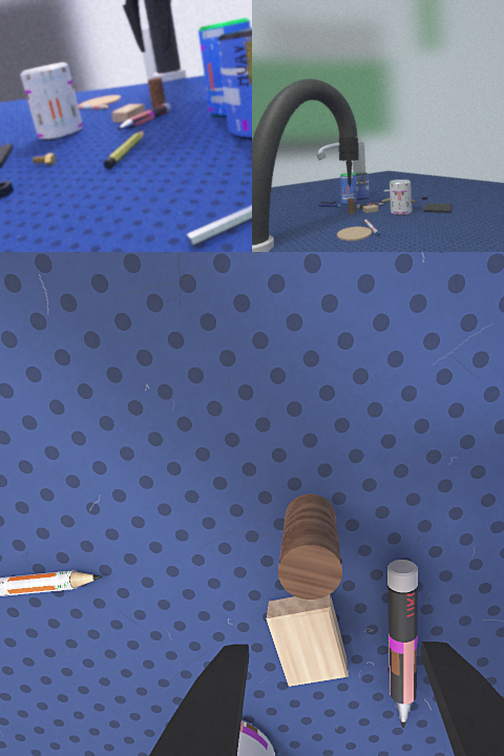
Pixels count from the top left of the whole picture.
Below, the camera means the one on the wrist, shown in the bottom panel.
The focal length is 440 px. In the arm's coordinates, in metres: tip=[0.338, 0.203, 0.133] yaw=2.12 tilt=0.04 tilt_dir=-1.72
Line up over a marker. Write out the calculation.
Marker: pixel (402, 634)
Spot straight below the gripper: (329, 564)
Error right in the image: about 0.041 m
Error up in the image: about -0.064 m
Image right, in the arm's axes = (cos(yaw), sin(yaw)) = (cos(2.12), sin(2.12)) = (-0.522, 0.853)
Image up, in the arm's axes = (-sin(yaw), cos(yaw)) = (-0.853, -0.522)
Move = error right * image right + error up * image up = 0.041 * (-0.522, 0.853) + (-0.064) * (-0.853, -0.522) = (0.033, 0.068) m
Goal = tip + move = (0.338, 0.203) + (0.033, 0.068) = (0.371, 0.271) m
Length of the move = sqrt(0.033^2 + 0.068^2) = 0.076 m
Already lined up (within 0.02 m)? 0.076 >= 0.02, so no
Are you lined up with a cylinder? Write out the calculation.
Cylinder: pixel (310, 548)
Spot straight below the gripper: (329, 564)
Error right in the image: about -0.007 m
Error up in the image: about 0.007 m
Image right, in the arm's axes = (cos(yaw), sin(yaw)) = (cos(2.12), sin(2.12)) = (-0.522, 0.853)
Image up, in the arm's axes = (-sin(yaw), cos(yaw)) = (-0.853, -0.522)
Move = error right * image right + error up * image up = -0.007 * (-0.522, 0.853) + 0.007 * (-0.853, -0.522) = (-0.002, -0.010) m
Goal = tip + move = (0.338, 0.203) + (-0.002, -0.010) = (0.336, 0.193) m
Length of the move = sqrt((-0.002)^2 + (-0.010)^2) = 0.010 m
Lined up (within 0.02 m)? 0.010 < 0.02, so yes
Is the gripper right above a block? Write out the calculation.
Block: pixel (307, 640)
Spot straight below the gripper: (329, 564)
Error right in the image: about -0.010 m
Error up in the image: about -0.066 m
Image right, in the arm's axes = (cos(yaw), sin(yaw)) = (cos(2.12), sin(2.12)) = (-0.522, 0.853)
Image up, in the arm's axes = (-sin(yaw), cos(yaw)) = (-0.853, -0.522)
Move = error right * image right + error up * image up = -0.010 * (-0.522, 0.853) + (-0.066) * (-0.853, -0.522) = (0.062, 0.026) m
Goal = tip + move = (0.338, 0.203) + (0.062, 0.026) = (0.400, 0.229) m
Length of the move = sqrt(0.062^2 + 0.026^2) = 0.067 m
Lined up (within 0.02 m)? 0.067 >= 0.02, so no
